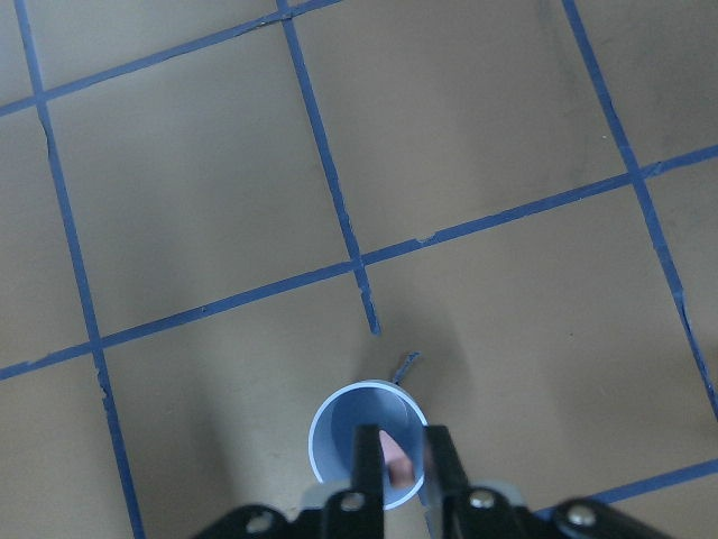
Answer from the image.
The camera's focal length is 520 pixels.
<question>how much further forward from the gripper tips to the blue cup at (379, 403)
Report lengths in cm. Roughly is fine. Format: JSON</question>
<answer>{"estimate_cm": 24}</answer>
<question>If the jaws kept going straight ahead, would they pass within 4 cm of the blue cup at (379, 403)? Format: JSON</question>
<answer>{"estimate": false}</answer>
